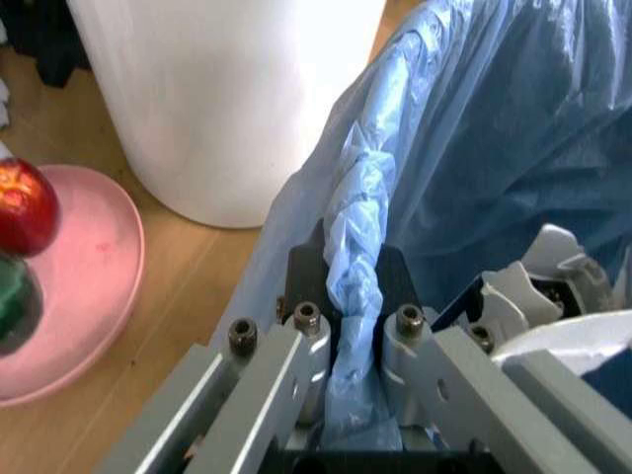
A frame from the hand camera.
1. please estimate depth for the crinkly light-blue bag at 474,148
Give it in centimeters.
20.0 cm.
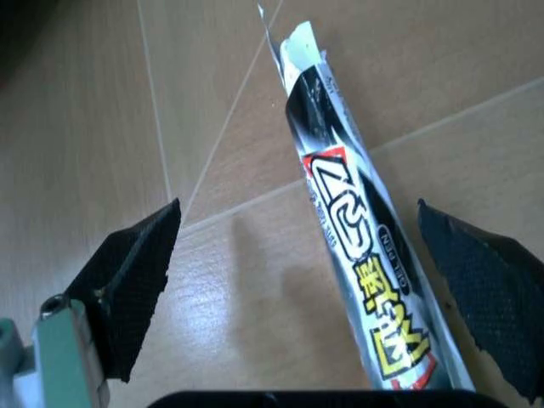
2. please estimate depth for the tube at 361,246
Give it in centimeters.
12.7 cm.
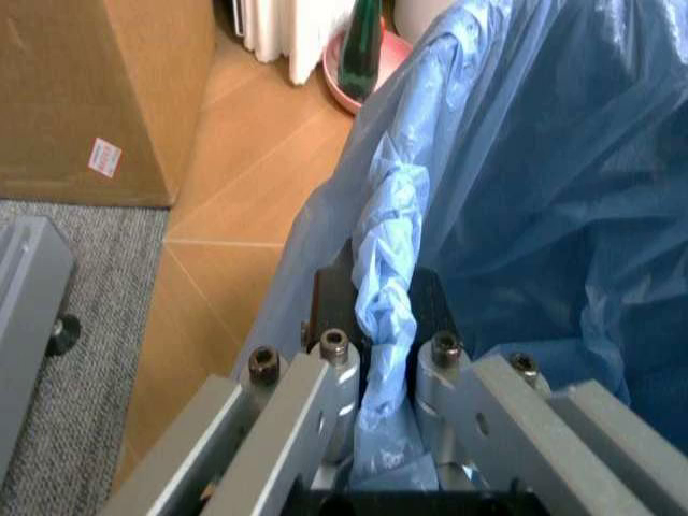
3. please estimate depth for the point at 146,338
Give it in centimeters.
43.8 cm.
